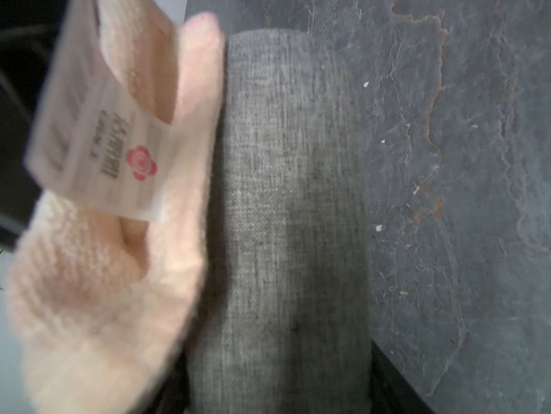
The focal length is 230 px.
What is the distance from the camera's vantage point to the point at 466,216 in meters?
0.15

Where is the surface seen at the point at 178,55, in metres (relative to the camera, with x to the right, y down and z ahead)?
(-0.032, -0.047, 0.079)

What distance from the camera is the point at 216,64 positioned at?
73 mm

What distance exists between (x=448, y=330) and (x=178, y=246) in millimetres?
184

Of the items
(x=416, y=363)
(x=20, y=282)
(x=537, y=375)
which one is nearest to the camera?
(x=20, y=282)

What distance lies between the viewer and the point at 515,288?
13.4 centimetres

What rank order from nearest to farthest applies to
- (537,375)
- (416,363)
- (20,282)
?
(20,282) → (537,375) → (416,363)

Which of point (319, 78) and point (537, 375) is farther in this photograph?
point (537, 375)

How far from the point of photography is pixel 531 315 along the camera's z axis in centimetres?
12.9

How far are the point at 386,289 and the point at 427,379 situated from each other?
6.0 cm

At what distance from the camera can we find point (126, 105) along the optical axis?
65mm

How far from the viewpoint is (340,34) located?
0.805ft

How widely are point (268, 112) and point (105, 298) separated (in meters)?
0.07

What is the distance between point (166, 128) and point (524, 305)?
20.5cm

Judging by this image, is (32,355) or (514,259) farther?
(514,259)

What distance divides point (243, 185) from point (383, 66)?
20.9 centimetres

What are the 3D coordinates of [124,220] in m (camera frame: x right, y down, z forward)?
(-0.044, 0.004, 0.068)

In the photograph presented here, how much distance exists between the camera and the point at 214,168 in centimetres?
6.9

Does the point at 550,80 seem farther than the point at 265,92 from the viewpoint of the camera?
Yes

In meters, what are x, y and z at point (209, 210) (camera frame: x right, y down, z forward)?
(-0.019, 0.001, 0.068)

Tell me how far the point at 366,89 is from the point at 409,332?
0.650 feet

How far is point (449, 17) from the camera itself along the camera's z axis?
175 millimetres

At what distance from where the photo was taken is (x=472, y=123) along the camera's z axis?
0.517ft
